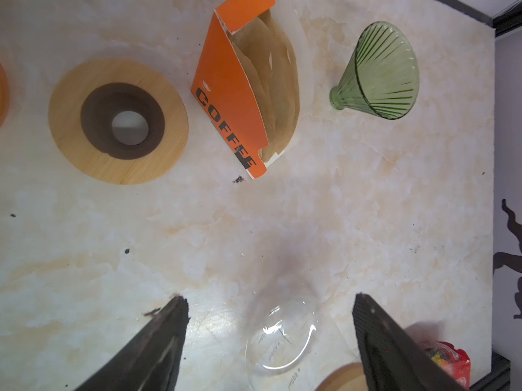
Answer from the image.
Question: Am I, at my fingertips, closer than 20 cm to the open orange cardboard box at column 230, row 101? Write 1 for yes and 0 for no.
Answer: 1

